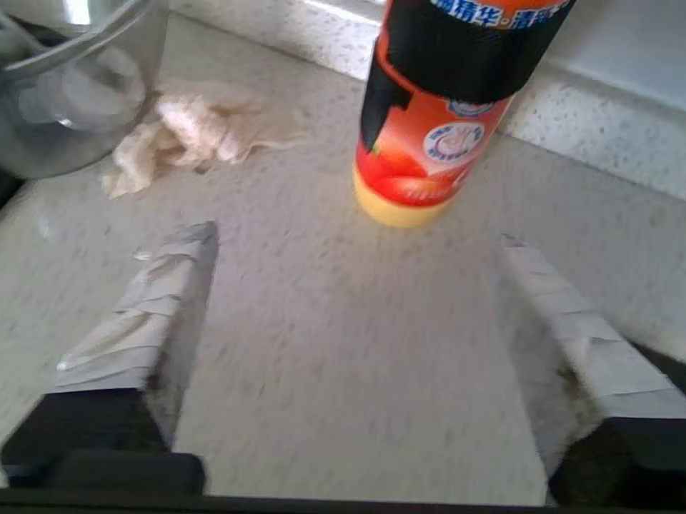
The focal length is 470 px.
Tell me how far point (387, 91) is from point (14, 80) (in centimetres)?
12.5

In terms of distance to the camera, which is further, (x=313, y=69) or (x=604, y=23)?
(x=313, y=69)

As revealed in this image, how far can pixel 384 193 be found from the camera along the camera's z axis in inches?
8.46

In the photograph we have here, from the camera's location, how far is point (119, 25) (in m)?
0.156

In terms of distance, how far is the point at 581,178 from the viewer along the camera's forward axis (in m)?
0.272

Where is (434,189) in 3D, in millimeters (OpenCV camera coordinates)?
(39, -30, 207)

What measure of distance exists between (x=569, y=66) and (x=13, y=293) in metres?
0.295

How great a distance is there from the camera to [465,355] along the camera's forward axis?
216 millimetres

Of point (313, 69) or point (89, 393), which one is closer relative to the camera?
point (89, 393)

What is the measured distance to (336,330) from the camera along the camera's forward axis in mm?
213

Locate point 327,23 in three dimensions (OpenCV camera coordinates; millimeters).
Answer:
(-9, -133, 263)

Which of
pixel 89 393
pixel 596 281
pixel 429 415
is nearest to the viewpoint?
pixel 89 393

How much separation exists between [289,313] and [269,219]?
0.052 meters

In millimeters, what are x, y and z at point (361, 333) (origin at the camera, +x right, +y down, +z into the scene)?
(8, 35, 214)

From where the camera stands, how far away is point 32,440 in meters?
0.063

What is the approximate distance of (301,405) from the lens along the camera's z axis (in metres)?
0.196

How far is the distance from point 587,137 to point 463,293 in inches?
4.59

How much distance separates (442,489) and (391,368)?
52mm

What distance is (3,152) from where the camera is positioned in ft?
0.609

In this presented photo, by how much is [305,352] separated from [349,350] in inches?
0.78

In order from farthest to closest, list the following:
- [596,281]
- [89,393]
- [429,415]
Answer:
[596,281] > [429,415] > [89,393]

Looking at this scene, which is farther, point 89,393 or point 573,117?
point 573,117

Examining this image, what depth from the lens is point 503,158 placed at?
0.893 feet
